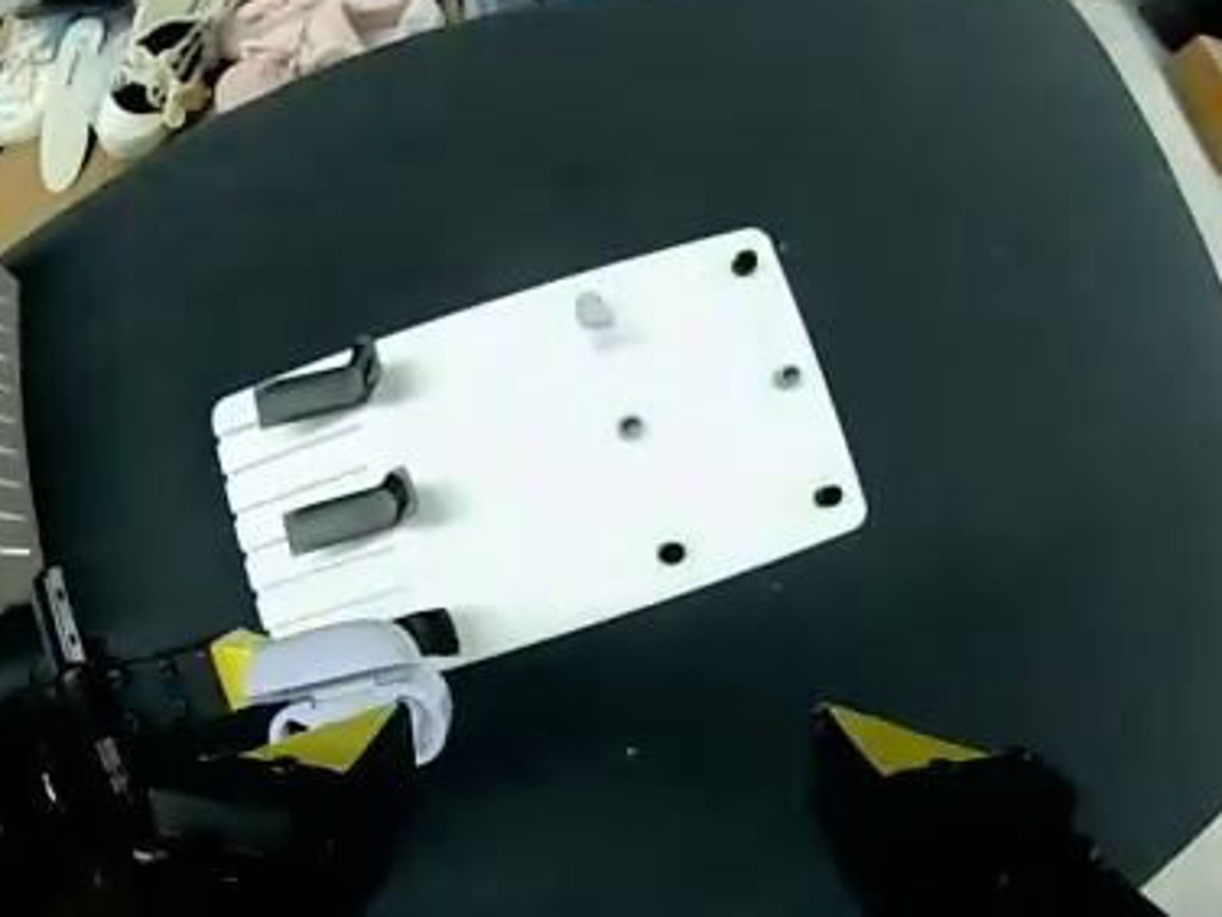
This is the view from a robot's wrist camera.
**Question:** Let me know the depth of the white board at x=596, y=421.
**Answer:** 31.8 cm.

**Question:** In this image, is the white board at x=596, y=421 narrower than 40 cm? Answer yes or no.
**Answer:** Yes.

